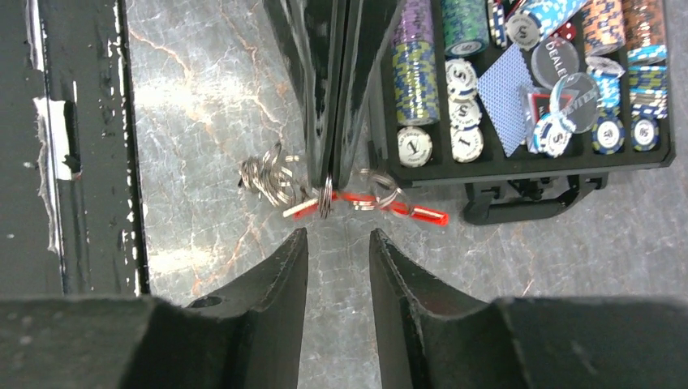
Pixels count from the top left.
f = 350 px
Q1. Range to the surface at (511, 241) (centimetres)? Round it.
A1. 40 cm.

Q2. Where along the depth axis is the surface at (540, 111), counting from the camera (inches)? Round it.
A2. 13 in.

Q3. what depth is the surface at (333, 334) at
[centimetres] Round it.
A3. 36 cm.

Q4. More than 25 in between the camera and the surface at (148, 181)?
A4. No.

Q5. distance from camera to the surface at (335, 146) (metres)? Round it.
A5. 0.11 m.

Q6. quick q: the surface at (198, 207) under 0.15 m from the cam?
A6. No.

